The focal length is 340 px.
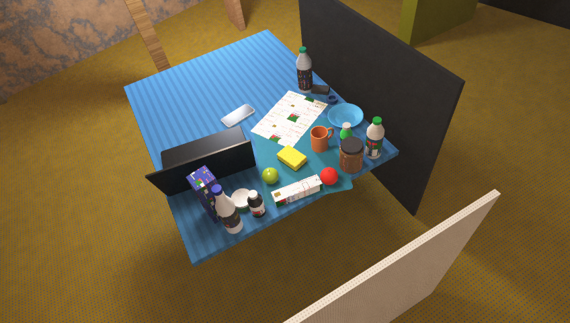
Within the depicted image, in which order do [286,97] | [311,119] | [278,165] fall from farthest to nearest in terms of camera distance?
[286,97] > [311,119] > [278,165]

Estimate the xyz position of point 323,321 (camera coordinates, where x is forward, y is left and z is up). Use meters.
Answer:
(0.913, -0.105, -0.433)

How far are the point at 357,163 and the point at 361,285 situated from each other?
468 mm

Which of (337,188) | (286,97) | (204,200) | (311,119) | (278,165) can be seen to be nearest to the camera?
(204,200)

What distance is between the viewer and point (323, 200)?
201.2 cm

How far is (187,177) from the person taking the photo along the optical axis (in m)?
1.053

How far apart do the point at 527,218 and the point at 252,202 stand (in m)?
1.573

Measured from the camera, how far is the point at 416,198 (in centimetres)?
176.4

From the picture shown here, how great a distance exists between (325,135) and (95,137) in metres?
2.089

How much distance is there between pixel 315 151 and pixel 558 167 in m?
1.614

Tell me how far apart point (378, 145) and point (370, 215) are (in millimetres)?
798

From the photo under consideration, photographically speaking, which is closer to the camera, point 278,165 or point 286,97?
point 278,165

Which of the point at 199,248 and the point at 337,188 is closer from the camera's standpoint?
the point at 199,248

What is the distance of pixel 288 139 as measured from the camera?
1.389 metres

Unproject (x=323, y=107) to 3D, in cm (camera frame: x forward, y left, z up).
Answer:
(148.5, -17.0, 23.8)

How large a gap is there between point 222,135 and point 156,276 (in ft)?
3.094

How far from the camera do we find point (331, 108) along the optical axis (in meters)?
1.446

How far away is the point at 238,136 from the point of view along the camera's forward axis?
1.417m

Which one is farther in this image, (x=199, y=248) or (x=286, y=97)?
(x=286, y=97)

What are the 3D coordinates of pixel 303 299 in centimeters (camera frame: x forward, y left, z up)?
(167.2, -9.2, -68.4)

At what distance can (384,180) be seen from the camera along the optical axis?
1.996 meters

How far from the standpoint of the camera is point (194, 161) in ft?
3.596

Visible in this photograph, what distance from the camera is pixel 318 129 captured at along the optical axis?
1.315 meters
